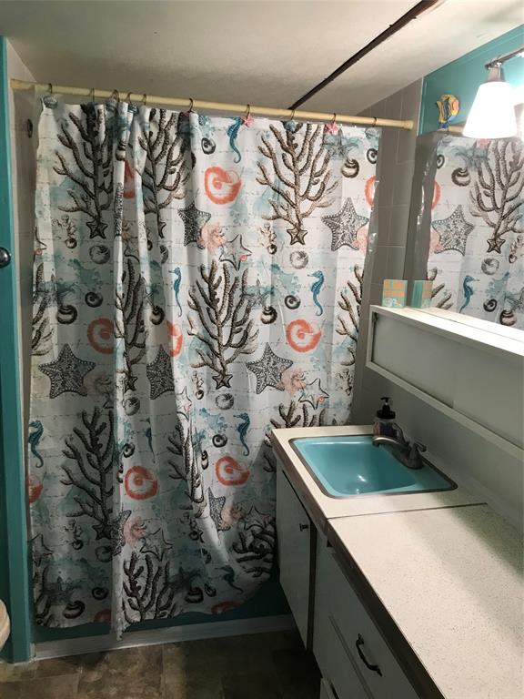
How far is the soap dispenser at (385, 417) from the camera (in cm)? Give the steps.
Opposite edges: (387, 396), (383, 436)
Actual size ≈ 15.2 cm
Apparent size = √((387 − 383)² + (436 − 396)²) = 40 px
Focal length ≈ 560 px
Distance = focal length × actual size / apparent size = 560 × 15.2 / 40 = 212.8 cm
